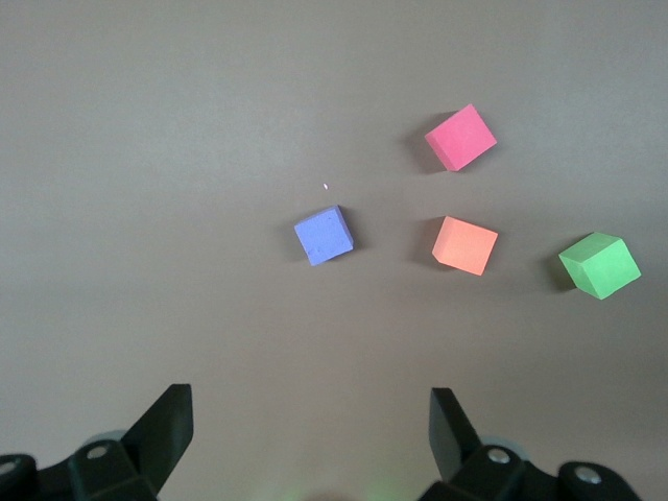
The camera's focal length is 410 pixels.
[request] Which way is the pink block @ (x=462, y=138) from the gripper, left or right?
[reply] The pink block @ (x=462, y=138)? right.
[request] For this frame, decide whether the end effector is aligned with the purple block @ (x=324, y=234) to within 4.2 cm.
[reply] nope
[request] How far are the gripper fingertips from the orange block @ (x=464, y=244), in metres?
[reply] About 0.412 m straight-line.
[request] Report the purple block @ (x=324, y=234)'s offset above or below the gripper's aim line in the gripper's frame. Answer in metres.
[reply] It's 0.057 m up.
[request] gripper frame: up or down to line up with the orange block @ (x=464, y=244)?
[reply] Move up.
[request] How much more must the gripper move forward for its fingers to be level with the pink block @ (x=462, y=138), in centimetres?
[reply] Around 35.8 cm forward.
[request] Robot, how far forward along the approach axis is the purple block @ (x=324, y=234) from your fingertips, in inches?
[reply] Approx. 15.0 in.
